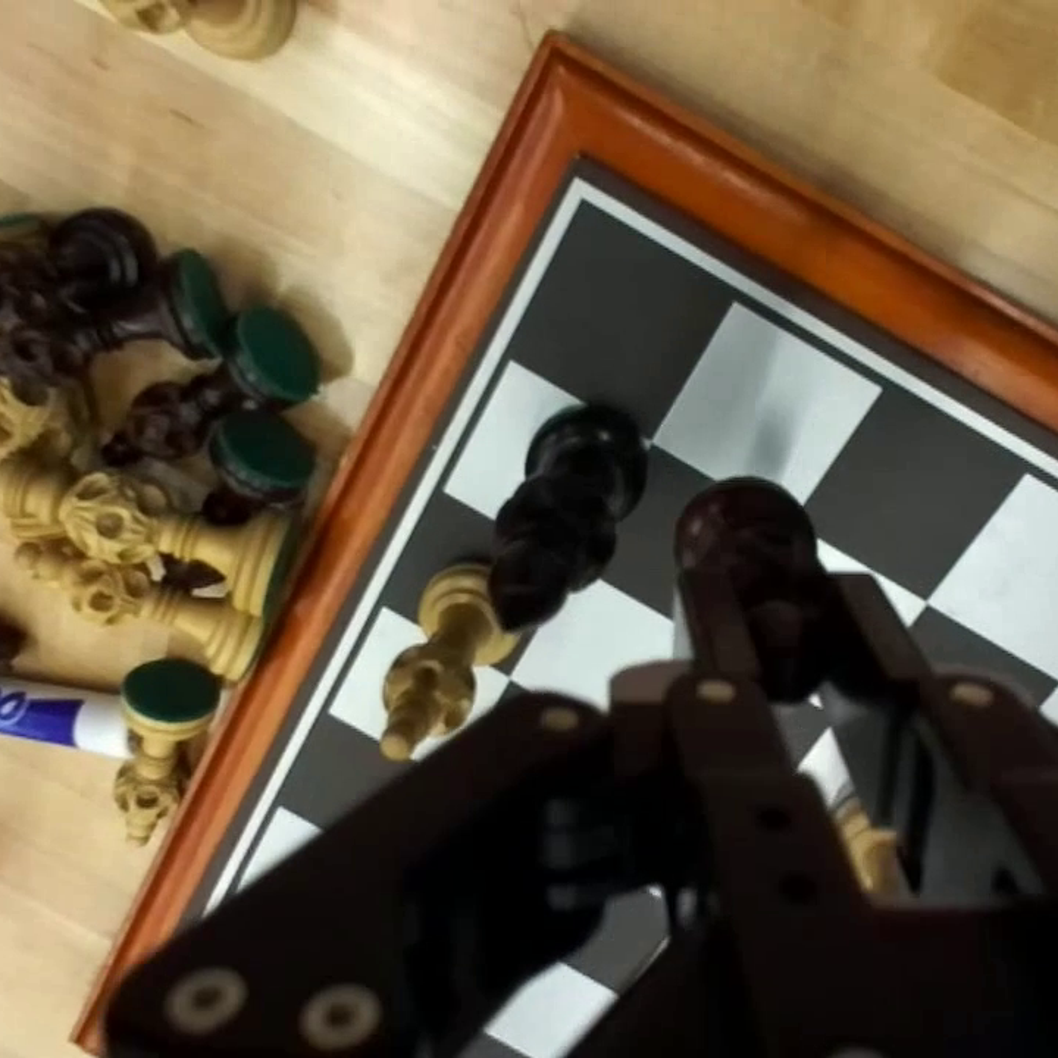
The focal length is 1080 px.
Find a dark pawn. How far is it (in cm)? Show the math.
Location: (573, 519)
Opposite edges: (512, 496), (615, 545)
Apparent span = sqrt((615 - 512)**2 + (545 - 496)**2) = 114 px
Actual span ~ 2.3 cm
Depth = focal length * actual span / apparent span = 1080 * 2.3 / 114 = 21.8 cm
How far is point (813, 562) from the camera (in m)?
0.178
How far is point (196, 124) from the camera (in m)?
0.273
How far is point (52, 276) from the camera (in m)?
0.252
